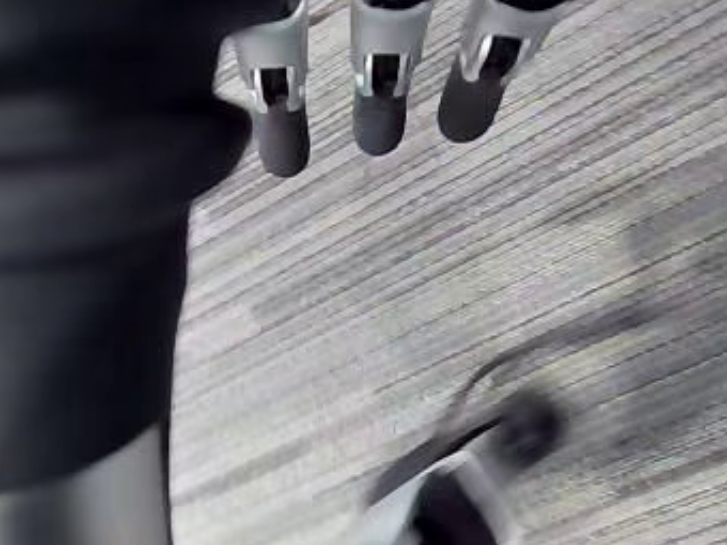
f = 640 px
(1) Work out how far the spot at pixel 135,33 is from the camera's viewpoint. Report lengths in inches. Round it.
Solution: 2 in
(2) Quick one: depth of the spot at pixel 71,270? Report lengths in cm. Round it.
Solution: 6 cm
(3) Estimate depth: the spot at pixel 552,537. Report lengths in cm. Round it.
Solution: 58 cm
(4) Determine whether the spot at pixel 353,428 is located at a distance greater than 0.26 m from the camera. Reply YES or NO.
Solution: YES
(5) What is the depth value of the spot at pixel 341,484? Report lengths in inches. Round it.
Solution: 24 in
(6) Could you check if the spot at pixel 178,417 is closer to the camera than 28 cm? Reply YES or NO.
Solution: NO
